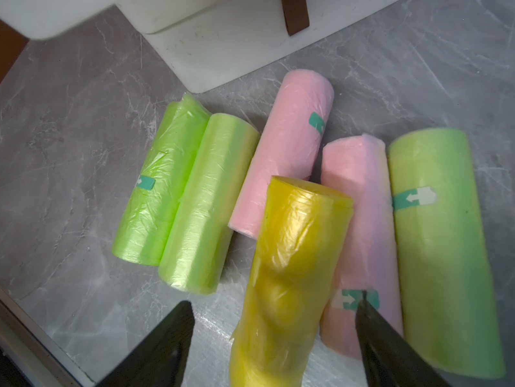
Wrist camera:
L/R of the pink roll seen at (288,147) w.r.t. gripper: right
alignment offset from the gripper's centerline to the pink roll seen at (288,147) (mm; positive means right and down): 10, -42
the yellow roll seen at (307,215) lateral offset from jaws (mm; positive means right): 17
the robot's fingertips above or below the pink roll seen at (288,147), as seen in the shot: below
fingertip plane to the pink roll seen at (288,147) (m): 0.095
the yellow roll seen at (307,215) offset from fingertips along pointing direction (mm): 29
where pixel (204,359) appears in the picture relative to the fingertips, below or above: below
